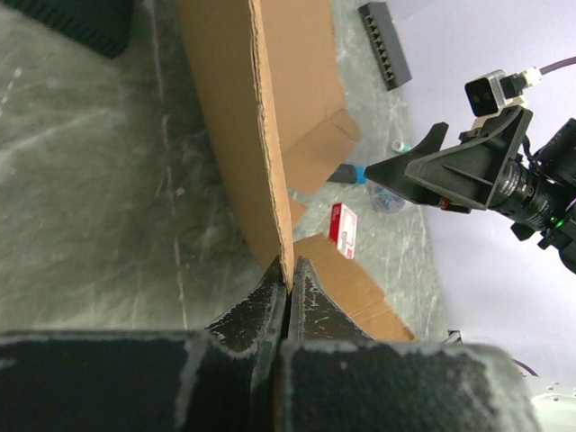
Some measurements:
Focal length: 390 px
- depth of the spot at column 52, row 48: 266 millimeters
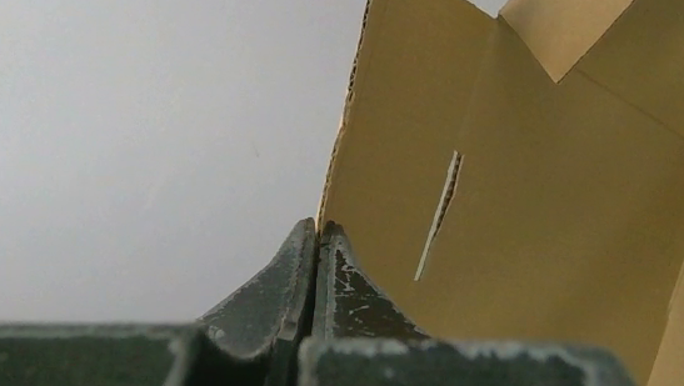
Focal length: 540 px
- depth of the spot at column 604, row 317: 307 millimeters
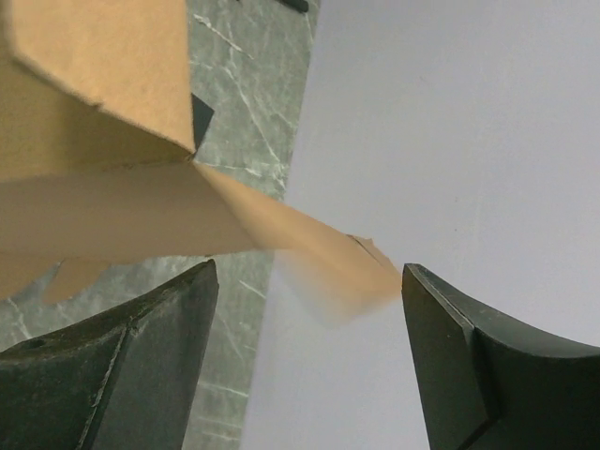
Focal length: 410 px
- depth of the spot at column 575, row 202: 415 millimeters
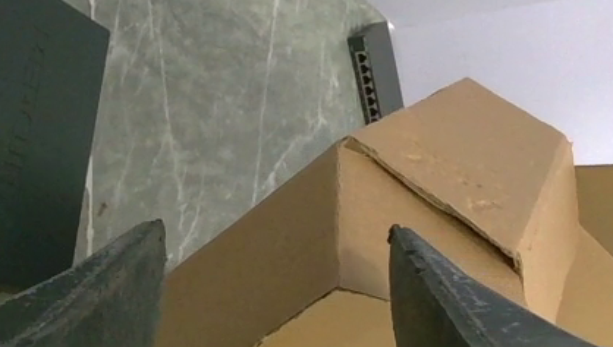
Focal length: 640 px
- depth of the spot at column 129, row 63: 440 millimeters
